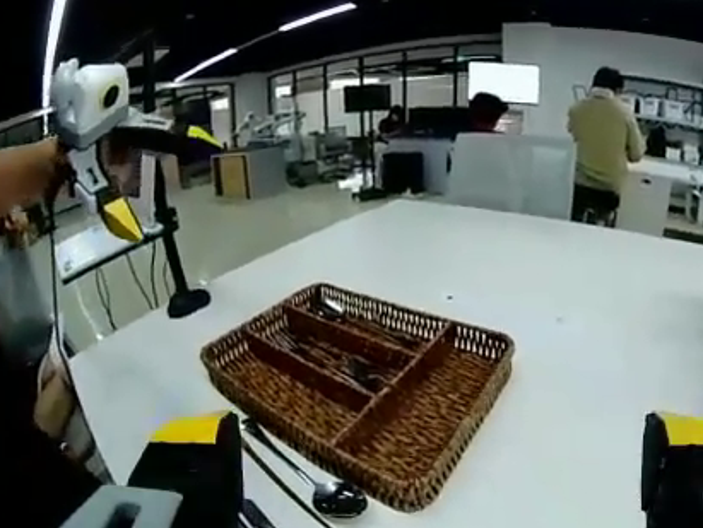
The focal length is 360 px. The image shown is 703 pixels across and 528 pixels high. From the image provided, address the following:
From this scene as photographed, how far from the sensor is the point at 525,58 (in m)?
4.245

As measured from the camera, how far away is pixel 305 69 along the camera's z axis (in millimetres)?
5925

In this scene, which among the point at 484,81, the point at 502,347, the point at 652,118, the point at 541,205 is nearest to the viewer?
the point at 502,347

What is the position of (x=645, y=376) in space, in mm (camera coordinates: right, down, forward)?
(384, 158, 348)

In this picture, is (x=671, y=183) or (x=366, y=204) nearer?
(x=671, y=183)

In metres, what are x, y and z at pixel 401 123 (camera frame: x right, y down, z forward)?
(0.698, -2.169, 5.264)

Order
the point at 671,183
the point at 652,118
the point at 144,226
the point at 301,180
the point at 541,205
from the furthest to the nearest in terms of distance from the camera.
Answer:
the point at 301,180, the point at 652,118, the point at 671,183, the point at 541,205, the point at 144,226

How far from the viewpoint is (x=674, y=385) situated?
0.314 m

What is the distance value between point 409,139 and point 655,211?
3.214 metres

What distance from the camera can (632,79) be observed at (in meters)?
3.290

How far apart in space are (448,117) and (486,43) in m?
1.631

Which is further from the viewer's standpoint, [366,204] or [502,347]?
[366,204]

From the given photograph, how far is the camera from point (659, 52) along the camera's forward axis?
2831 mm

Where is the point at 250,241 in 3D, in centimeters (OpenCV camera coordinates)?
(-104.4, -22.4, 361.7)

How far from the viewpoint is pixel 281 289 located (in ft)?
2.410

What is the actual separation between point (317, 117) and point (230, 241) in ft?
11.240

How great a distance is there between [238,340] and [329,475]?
0.833ft

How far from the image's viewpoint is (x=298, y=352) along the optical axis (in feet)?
1.686

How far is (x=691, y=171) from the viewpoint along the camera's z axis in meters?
1.925

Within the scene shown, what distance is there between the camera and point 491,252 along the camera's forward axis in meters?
0.802

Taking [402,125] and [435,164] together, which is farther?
[402,125]

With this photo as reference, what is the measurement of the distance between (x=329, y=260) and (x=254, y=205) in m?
4.429

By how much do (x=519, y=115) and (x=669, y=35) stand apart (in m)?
3.013
